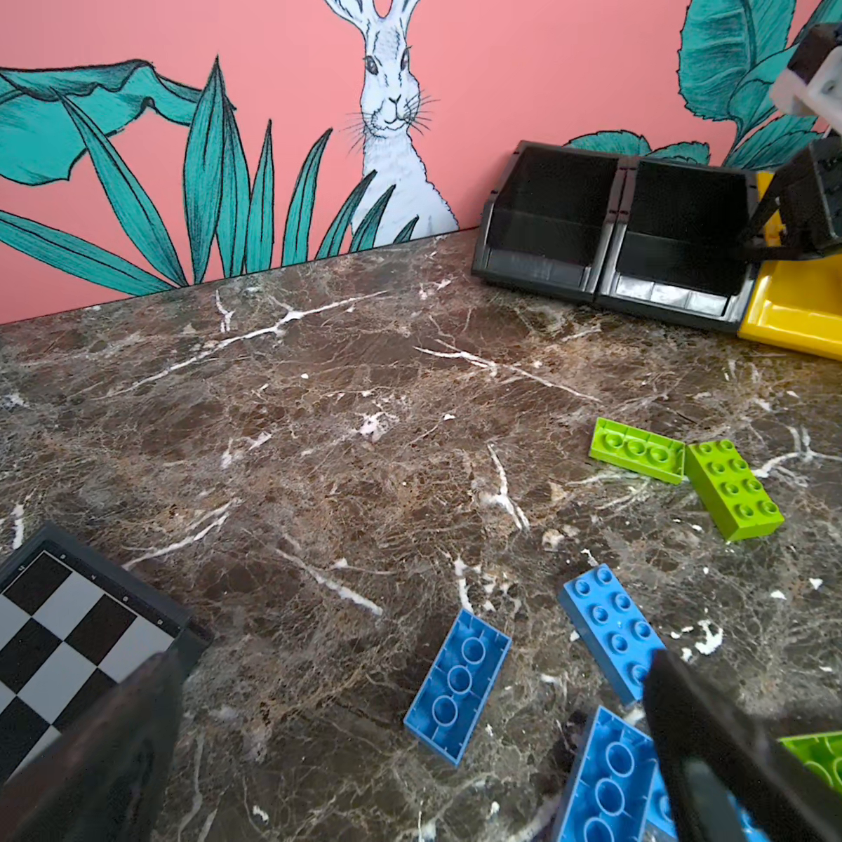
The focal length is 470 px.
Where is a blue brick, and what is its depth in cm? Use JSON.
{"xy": [451, 699], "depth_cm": 24.6}
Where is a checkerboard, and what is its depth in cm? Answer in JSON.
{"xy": [53, 633], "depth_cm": 25.9}
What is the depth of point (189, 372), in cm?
43.6
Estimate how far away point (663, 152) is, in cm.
63.6
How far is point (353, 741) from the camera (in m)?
0.26
